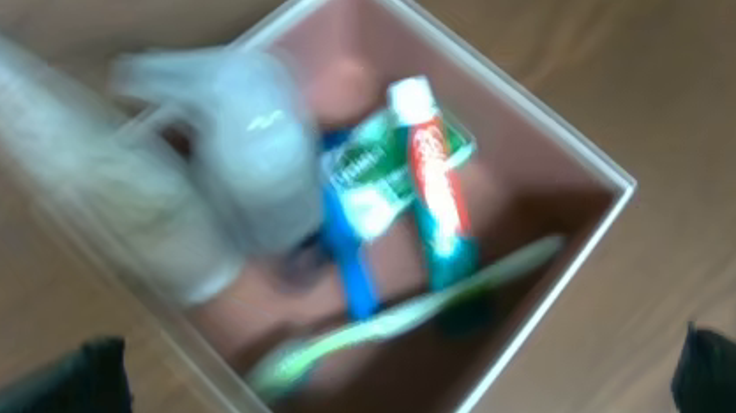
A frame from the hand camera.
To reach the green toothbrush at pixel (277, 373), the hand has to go left.
